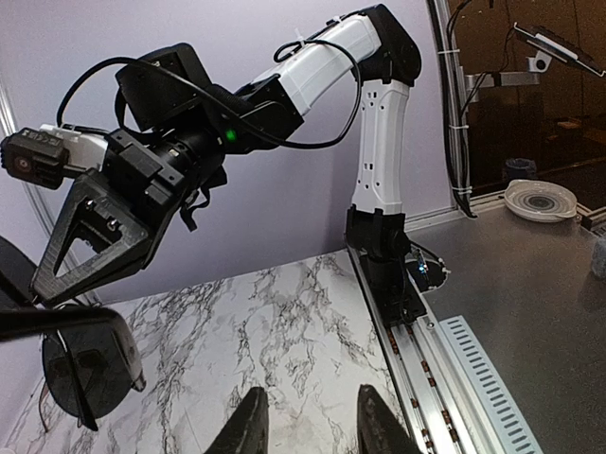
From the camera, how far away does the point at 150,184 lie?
174mm

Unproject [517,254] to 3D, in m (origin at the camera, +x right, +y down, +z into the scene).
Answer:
(0.385, 0.040, 0.505)

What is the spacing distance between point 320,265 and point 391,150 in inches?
11.63

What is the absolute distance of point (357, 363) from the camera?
40.5 cm

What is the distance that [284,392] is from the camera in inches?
15.37

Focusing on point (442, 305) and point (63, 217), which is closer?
point (63, 217)

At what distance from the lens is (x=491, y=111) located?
2.165 m

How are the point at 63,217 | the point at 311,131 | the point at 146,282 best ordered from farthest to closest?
the point at 146,282 > the point at 311,131 > the point at 63,217

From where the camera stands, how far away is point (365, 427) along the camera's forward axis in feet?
0.250

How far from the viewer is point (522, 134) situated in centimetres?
225.4

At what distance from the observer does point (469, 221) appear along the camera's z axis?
645 millimetres

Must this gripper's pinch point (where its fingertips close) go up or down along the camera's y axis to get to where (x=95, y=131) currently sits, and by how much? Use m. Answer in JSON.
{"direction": "up", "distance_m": 0.127}

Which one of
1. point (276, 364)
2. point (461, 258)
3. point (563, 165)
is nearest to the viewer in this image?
point (276, 364)

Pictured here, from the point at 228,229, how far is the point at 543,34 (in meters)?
0.737

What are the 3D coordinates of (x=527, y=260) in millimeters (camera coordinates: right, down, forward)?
(395, 49, 484)

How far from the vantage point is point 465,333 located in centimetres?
39.9

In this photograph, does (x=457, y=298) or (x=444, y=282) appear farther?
(x=444, y=282)

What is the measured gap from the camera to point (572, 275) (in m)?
0.413

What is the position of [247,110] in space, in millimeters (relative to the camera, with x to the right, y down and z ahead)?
(-53, -107, 260)

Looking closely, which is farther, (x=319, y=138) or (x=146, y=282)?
(x=146, y=282)

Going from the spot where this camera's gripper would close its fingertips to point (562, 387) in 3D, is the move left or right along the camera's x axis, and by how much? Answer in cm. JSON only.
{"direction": "right", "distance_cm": 30.4}

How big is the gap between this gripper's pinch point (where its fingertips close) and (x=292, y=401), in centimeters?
32.6

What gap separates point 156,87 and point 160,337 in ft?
1.591

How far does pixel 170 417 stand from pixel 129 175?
37.4 cm

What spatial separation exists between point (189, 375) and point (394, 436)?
1.549 ft

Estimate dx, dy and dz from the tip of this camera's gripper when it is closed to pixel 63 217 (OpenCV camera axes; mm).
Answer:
(-150, -63, 62)

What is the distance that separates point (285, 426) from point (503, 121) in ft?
8.976
